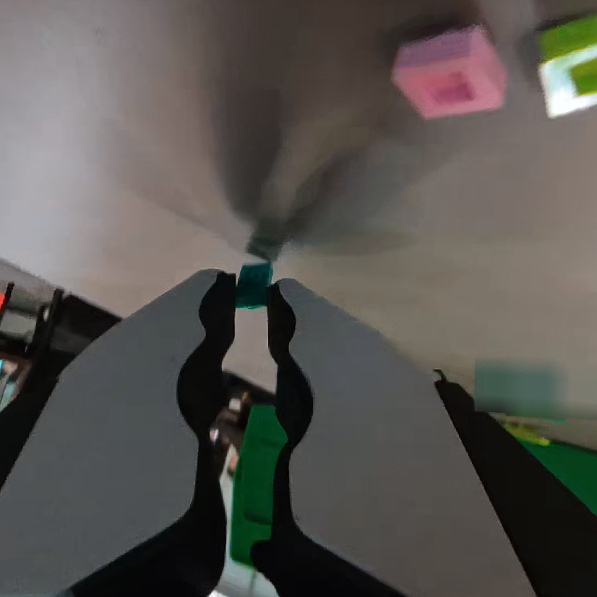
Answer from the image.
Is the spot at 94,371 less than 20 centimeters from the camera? yes
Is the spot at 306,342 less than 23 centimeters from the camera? yes
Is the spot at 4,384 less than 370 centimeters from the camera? yes
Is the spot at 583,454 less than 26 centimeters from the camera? no
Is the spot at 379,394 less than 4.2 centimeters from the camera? no
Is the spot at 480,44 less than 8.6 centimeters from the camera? yes
